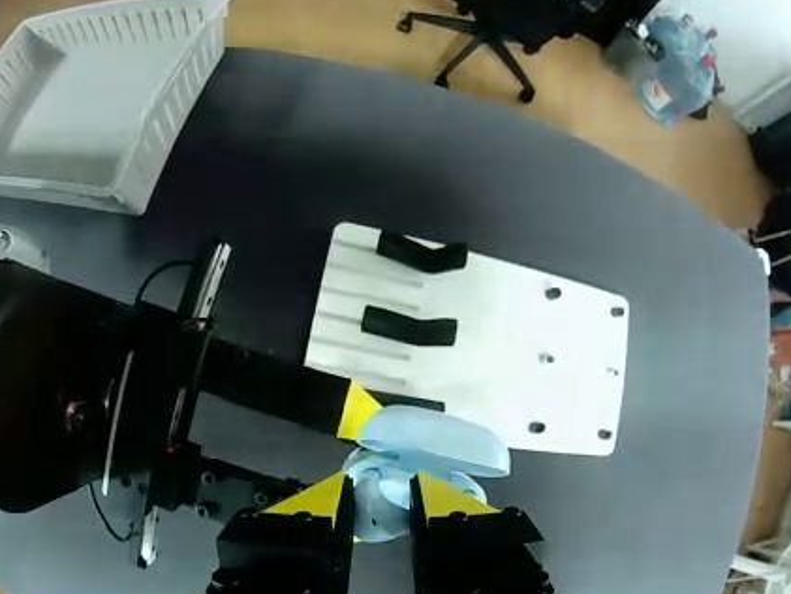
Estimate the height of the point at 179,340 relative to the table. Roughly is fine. 0.18 meters
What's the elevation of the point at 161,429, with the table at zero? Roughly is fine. 0.18 meters
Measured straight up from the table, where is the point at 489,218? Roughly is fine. 0.00 meters
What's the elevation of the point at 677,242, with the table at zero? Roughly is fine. 0.00 meters
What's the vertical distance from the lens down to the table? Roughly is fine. 0.31 meters
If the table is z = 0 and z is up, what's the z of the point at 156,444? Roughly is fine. 0.18 meters
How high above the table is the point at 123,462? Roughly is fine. 0.18 meters
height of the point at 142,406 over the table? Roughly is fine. 0.18 meters
